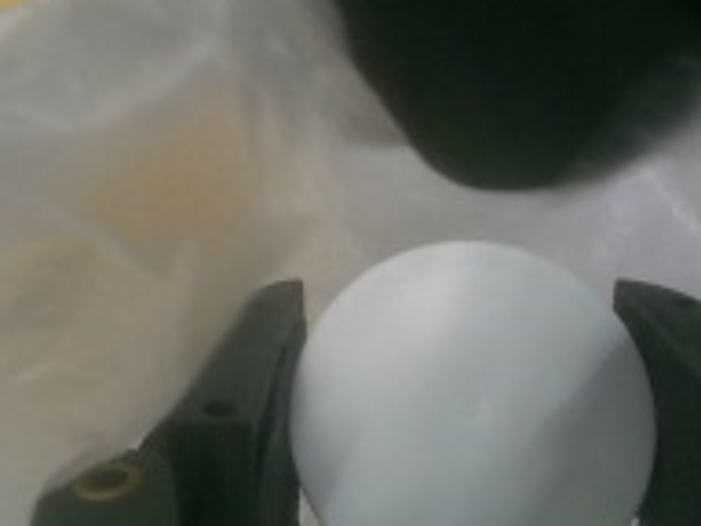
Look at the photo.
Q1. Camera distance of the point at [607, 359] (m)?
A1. ~0.075m

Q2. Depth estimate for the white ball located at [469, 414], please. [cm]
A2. ~7.1cm

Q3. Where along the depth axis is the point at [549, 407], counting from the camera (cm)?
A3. ~7.1cm

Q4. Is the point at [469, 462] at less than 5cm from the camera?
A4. No

